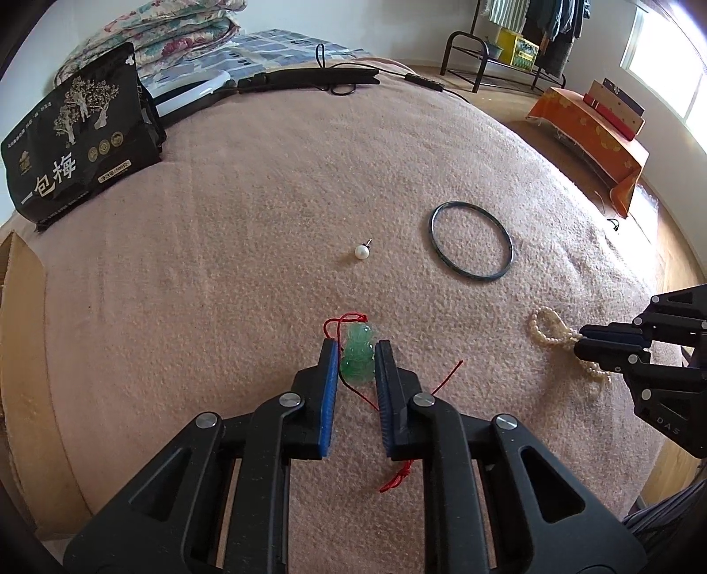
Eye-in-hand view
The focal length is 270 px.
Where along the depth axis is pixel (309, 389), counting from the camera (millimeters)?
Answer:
Around 86mm
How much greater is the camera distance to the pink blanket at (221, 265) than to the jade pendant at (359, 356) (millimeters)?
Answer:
Around 32mm
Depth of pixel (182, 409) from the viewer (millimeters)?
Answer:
Around 111mm
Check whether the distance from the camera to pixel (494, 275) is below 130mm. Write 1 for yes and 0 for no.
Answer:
0
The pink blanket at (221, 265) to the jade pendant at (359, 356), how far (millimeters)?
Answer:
Around 102mm
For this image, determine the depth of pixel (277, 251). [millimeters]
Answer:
Around 166mm
